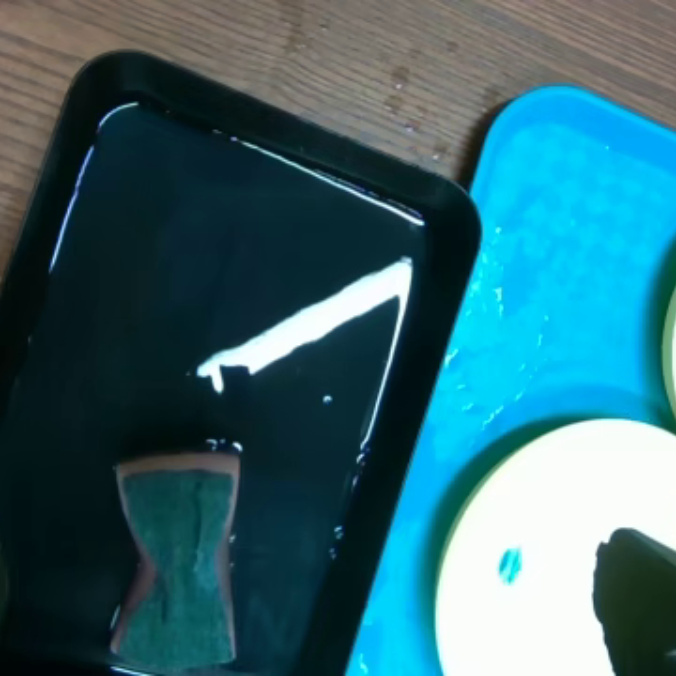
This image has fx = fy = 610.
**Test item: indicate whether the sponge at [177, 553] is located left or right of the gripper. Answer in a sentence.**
That's left.

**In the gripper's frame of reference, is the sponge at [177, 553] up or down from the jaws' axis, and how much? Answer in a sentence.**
Move the gripper 123 mm down.

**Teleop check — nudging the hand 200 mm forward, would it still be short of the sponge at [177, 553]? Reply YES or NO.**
NO

